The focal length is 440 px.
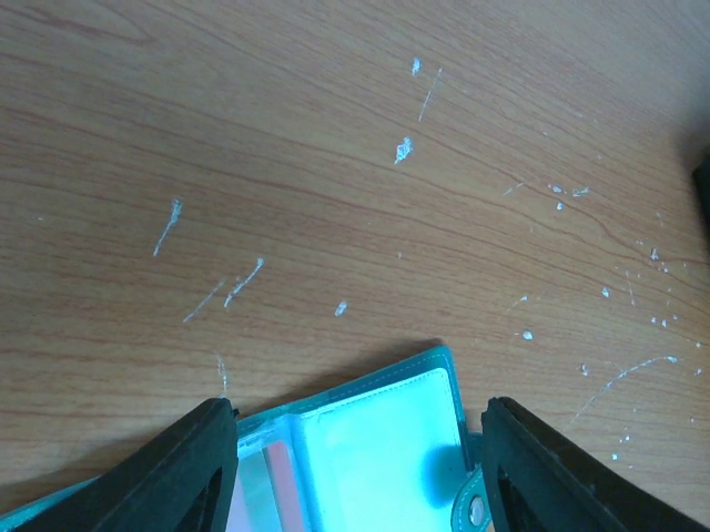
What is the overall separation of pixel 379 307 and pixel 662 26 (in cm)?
28.6

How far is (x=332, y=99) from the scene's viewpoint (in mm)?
166

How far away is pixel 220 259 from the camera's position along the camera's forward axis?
144 mm

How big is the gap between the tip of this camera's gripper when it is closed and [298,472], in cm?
6.1

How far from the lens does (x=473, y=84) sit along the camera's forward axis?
20.1 centimetres

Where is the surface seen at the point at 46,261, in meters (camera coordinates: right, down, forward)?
(-0.086, -0.002, 0.121)

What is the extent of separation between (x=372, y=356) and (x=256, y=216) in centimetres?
6.9

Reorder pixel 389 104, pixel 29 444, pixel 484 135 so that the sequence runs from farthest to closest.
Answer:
pixel 484 135 > pixel 389 104 > pixel 29 444

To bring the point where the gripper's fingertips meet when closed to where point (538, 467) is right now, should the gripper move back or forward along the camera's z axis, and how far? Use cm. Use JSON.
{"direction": "back", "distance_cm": 3.0}

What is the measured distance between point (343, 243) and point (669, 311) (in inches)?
9.28

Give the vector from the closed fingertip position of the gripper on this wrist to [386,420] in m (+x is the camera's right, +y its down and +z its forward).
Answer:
(0.011, 0.020, 0.060)

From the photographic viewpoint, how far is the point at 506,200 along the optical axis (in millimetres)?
208

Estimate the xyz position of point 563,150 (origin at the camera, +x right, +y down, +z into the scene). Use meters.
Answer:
(0.113, -0.063, 0.230)

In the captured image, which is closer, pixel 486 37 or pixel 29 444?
pixel 29 444

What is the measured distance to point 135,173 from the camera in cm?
13.3

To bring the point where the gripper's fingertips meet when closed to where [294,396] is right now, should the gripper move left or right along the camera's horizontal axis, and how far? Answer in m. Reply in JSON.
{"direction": "left", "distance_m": 0.021}

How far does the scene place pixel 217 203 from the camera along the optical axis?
5.67 inches

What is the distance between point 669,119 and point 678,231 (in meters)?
0.074

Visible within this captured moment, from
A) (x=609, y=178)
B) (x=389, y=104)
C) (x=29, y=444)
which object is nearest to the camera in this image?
(x=29, y=444)

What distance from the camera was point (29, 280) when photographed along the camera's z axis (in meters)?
0.119

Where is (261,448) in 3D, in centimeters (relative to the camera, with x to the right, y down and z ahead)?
(-2.8, 5.7, 13.6)

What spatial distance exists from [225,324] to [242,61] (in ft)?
0.297

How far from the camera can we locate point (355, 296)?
167 millimetres

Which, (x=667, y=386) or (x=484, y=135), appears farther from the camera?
(x=667, y=386)

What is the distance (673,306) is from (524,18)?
0.202 m

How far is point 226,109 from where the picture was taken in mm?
147

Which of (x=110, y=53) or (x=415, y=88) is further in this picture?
(x=415, y=88)
